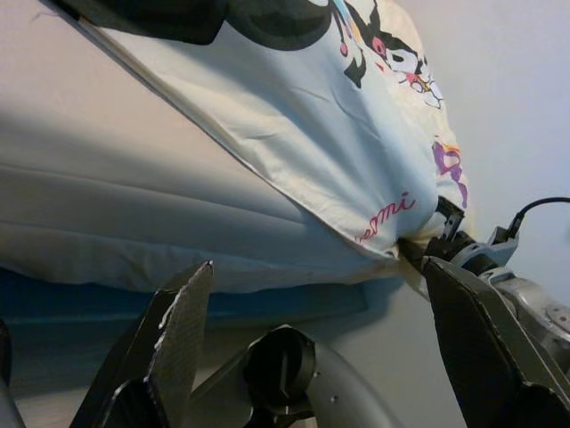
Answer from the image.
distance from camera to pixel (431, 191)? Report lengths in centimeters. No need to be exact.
44 cm
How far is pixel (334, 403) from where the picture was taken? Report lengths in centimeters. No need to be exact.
36 cm
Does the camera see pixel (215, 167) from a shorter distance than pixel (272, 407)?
Yes
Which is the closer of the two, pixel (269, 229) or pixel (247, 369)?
Pixel (269, 229)
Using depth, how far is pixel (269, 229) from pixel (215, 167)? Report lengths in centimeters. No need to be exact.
9 cm
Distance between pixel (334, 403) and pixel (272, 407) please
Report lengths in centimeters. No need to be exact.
8 cm
